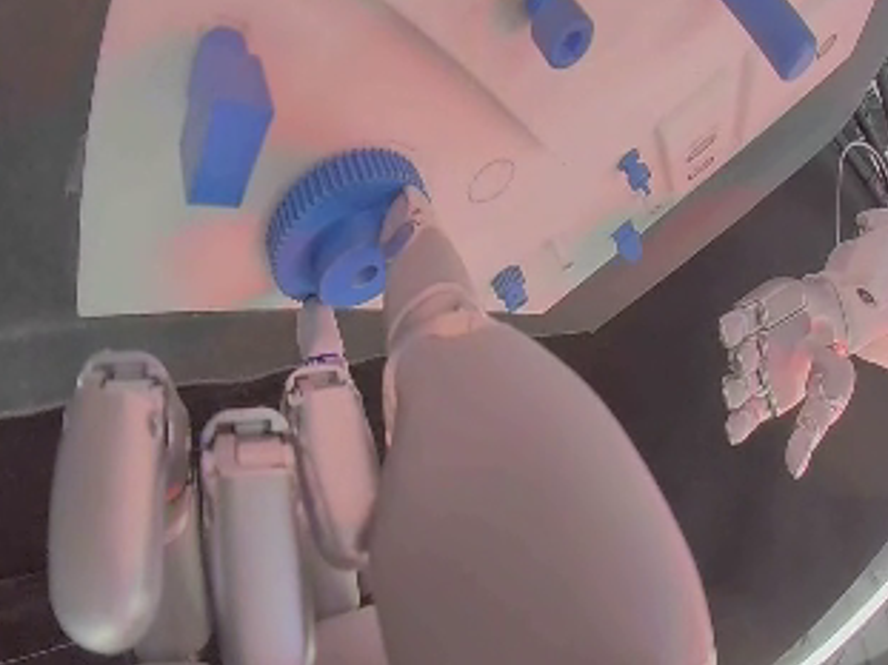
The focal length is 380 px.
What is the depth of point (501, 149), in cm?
14.2
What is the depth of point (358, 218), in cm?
11.8
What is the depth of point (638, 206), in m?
0.264
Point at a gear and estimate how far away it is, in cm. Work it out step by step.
Position in the image: (338, 226)
Opposite edges: (306, 301), (371, 149)
Size in pixels = √((371 - 306)² + (301 - 149)²) = 165 px
Real size ≈ 5.2 cm
Depth = focal length × real size / size in pixels = 380 × 5.2 / 165 = 12.0 cm
